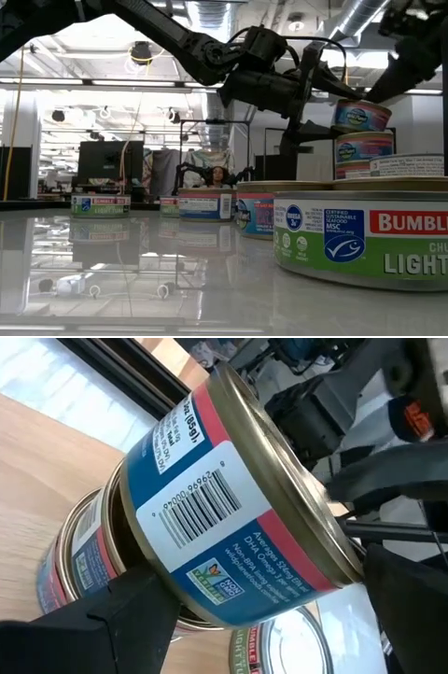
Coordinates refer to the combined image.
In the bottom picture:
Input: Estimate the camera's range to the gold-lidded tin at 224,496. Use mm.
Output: 77 mm
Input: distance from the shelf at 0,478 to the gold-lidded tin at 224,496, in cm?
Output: 14.1 cm
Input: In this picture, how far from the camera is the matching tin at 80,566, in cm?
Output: 11.4 cm
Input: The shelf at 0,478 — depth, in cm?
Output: 16.0 cm
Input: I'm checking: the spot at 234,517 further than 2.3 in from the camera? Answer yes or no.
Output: yes
